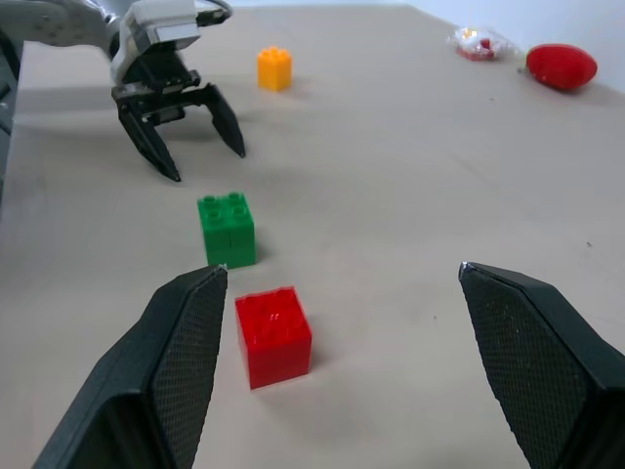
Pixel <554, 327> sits 6.6 centimetres from the camera.
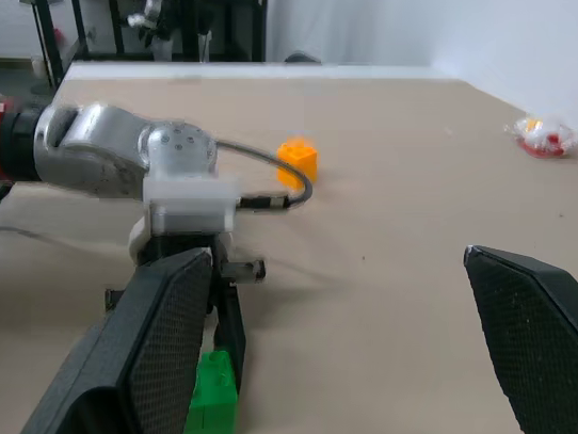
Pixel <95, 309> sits 28.4 centimetres from the camera.
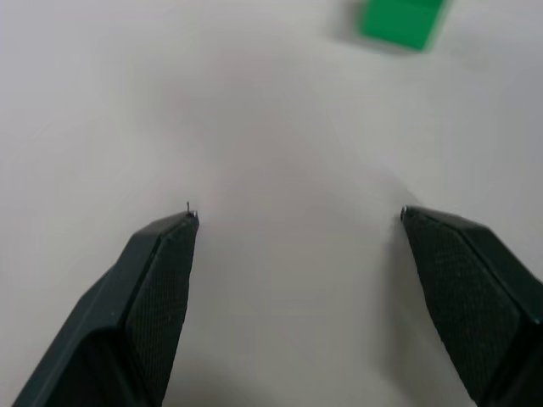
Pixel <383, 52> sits 13.6 centimetres from the camera.
